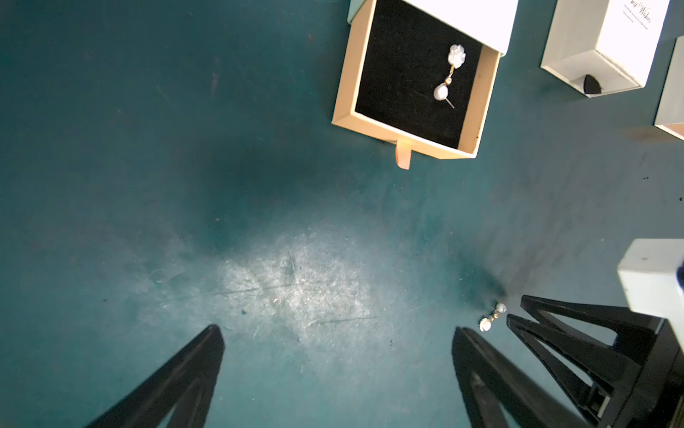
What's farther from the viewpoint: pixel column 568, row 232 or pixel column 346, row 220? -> Pixel column 568, row 232
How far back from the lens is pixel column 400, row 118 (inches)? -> Approximately 5.7 in
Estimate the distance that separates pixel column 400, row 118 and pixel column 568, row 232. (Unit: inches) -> Approximately 9.2 in
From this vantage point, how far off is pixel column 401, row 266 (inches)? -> Approximately 7.1 in
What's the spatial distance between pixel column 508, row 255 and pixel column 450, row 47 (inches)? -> Approximately 6.9 in
